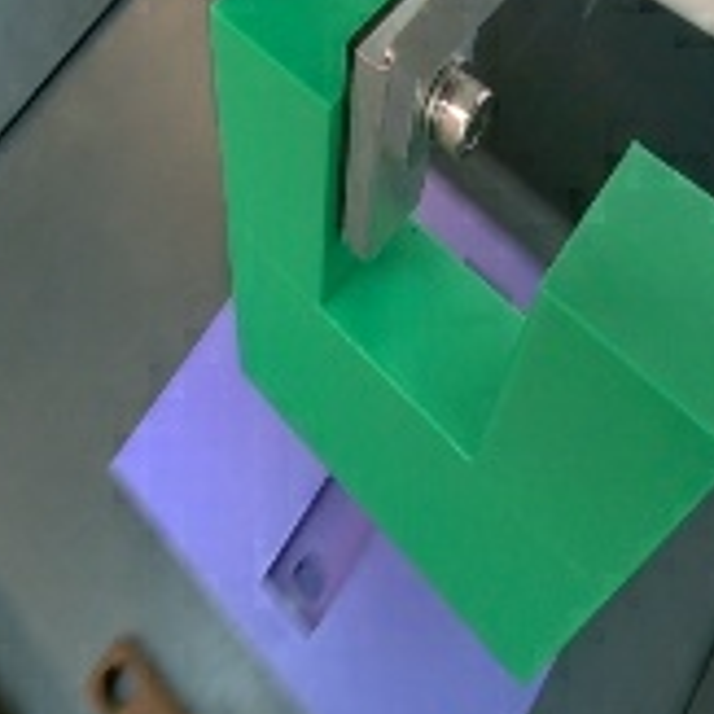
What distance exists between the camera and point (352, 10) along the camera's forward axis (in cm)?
12.4

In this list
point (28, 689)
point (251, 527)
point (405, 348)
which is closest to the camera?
point (405, 348)

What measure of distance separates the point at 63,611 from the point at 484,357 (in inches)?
13.90

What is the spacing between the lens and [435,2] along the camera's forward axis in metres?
0.109

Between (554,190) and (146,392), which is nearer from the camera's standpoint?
(146,392)

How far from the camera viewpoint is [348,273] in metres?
0.152

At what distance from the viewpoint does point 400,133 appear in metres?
0.116

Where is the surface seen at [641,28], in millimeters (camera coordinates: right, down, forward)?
(149, -130, 369)

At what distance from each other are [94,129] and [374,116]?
44.6 cm

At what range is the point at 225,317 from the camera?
1.327ft

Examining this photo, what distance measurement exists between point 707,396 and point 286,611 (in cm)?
29.5

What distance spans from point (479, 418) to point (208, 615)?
0.311m

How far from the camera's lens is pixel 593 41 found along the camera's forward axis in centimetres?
39.3

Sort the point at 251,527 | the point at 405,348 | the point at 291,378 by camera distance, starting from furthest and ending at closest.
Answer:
the point at 251,527 > the point at 291,378 > the point at 405,348

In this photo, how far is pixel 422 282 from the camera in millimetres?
157

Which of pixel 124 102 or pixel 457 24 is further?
pixel 124 102

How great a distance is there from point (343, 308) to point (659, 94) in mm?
302

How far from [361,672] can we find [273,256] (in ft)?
0.815

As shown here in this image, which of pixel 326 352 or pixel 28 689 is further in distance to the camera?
pixel 28 689

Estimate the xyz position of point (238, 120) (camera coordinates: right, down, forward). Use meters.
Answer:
(-0.024, -0.036, 0.135)

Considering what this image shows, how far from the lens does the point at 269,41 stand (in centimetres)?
12.0

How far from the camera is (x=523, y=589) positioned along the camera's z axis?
15.0cm

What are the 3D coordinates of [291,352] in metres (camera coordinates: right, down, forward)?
(-0.017, -0.001, 0.170)
